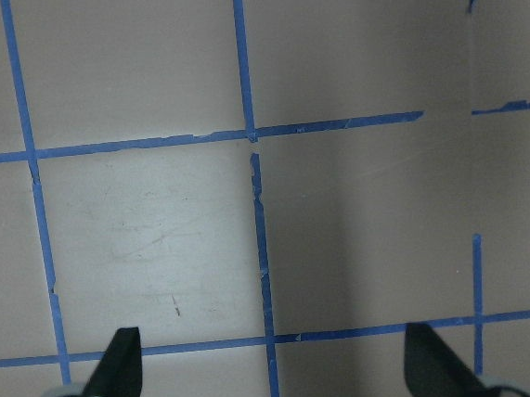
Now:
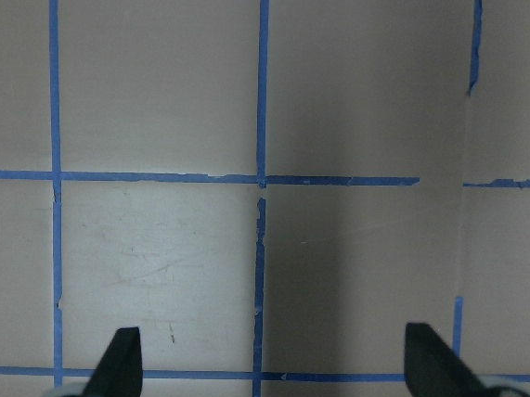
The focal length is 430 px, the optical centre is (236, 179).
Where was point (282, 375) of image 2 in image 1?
[296, 336]
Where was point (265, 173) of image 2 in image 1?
[255, 126]
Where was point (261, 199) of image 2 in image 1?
[253, 155]
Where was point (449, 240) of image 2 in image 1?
[461, 175]
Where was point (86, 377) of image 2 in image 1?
[94, 361]
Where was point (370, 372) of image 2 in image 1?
[389, 323]
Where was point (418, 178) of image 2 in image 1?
[421, 112]
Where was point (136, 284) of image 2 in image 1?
[132, 259]
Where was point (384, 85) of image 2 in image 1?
[375, 12]
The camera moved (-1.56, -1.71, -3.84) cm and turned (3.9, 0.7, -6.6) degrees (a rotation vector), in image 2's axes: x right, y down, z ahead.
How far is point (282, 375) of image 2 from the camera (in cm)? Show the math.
Match in image 1: (296, 336)
Lens distortion: small
Corrected for the turn = (296, 336) rotated by (-3.9, -0.7, 6.6) degrees = (272, 376)
Parallax in x = 272 − 282 = -10 px
Pixels from centre = 272 − 236 = 36 px
Depth = (focal length × move right − pixels from centre × move ahead) / parallax = (430 × (-1.56) − 36 × (-3.84)) / (-10) = (-670.8 − (-138.24)) / (-10) = -532.56 / (-10) = 53.3 cm
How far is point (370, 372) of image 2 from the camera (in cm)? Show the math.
Match in image 1: (389, 323)
Lens distortion: small
Corrected for the turn = (389, 323) rotated by (-3.9, -0.7, 6.6) degrees = (368, 373)
Parallax in x = 368 − 370 = -2 px, too small to triangulate
Estimated depth ≈ 52.5 cm
